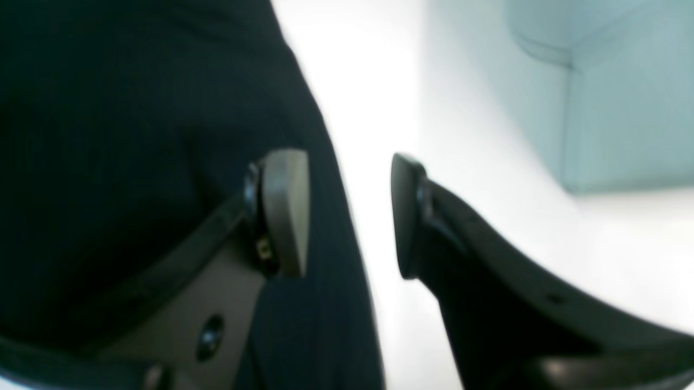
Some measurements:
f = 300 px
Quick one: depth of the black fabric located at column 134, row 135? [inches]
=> Close to 6.2 in.
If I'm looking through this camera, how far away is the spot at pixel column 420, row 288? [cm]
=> Close to 20.2 cm.
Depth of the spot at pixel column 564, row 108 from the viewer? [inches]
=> 9.5 in or so.
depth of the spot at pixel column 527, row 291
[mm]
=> That's 56 mm.
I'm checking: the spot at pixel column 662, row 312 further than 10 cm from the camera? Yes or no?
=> Yes
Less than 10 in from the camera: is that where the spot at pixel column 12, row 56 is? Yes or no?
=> Yes
